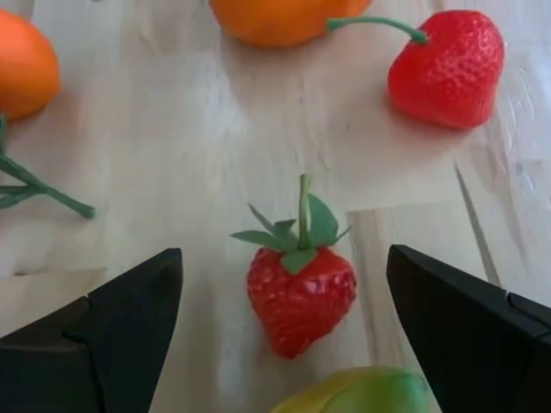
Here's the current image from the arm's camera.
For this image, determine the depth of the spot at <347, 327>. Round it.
12cm
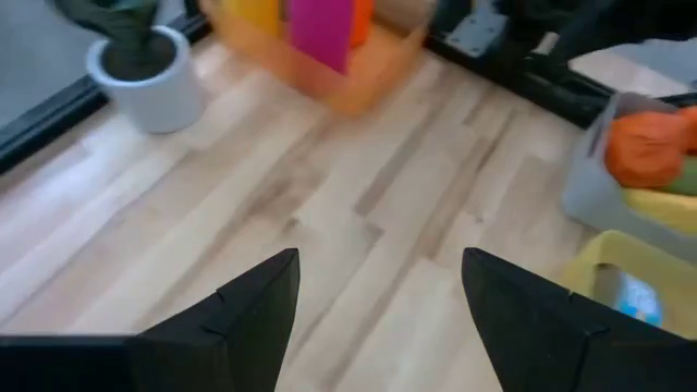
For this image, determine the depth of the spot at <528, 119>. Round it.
46cm
